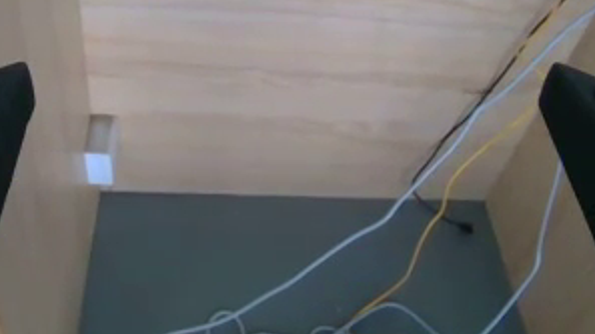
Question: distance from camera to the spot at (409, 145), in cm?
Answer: 116.4 centimetres

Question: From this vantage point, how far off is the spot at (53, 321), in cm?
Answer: 81.0 centimetres

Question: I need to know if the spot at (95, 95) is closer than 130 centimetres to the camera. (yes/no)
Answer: Yes

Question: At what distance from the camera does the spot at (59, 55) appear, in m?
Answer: 0.732 metres

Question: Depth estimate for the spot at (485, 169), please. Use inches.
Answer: 48.4 inches

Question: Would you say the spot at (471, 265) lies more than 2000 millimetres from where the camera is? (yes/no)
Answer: No

